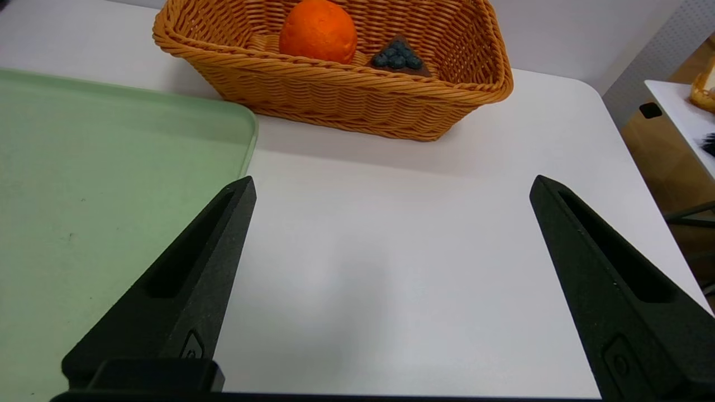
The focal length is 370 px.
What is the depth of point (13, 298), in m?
0.229
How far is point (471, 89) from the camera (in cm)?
29.2
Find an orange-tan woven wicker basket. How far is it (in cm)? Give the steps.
Position in the image: (346, 95)
Opposite edges: (196, 70), (511, 70)
Span in the image = 511 - 196 = 315 px
Real span: about 26.8 cm
Distance = focal length * real span / span in the image = 370 * 26.8 / 315 = 31.5 cm
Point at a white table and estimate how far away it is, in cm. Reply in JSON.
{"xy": [425, 268], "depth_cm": 28.8}
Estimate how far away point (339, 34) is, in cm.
33.6
